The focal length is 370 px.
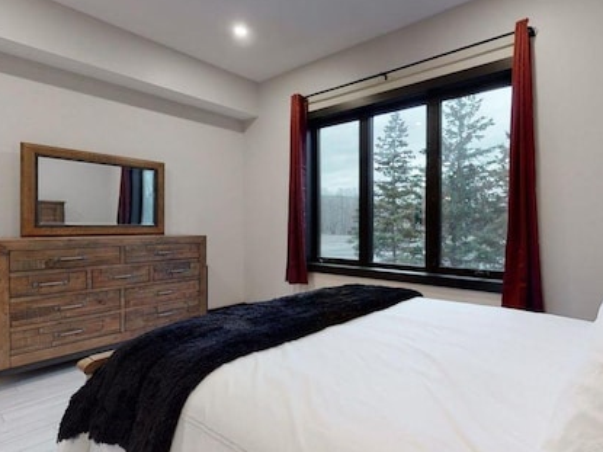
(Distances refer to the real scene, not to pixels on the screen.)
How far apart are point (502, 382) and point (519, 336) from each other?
1.45 feet

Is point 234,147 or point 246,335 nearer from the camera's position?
point 246,335

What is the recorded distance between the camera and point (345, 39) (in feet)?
10.7

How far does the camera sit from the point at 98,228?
354 cm

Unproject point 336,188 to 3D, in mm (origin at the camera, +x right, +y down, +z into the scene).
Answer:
(398, -394, 3826)

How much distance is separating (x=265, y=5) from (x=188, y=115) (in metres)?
1.70

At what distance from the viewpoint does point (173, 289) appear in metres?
3.56

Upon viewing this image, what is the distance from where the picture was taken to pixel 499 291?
238 cm

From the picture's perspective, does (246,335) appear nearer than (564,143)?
Yes

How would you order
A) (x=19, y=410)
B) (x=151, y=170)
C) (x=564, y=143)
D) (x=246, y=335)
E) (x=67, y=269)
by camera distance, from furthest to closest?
1. (x=151, y=170)
2. (x=67, y=269)
3. (x=19, y=410)
4. (x=564, y=143)
5. (x=246, y=335)

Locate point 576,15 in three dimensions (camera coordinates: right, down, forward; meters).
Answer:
(1.73, -1.33, 2.05)

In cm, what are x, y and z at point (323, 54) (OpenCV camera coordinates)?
(25, -166, 358)

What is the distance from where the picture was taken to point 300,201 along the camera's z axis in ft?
12.3

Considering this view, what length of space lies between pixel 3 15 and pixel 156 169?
4.79 ft

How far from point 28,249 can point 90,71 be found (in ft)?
5.18

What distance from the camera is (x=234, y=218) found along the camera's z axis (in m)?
4.58

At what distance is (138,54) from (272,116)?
132cm

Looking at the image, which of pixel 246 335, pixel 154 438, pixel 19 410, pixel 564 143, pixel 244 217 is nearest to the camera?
pixel 154 438

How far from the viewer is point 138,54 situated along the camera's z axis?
3559 mm

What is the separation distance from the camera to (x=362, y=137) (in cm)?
349

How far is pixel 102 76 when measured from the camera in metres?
3.56

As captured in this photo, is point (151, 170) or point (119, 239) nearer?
point (119, 239)

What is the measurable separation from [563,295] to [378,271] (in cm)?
150
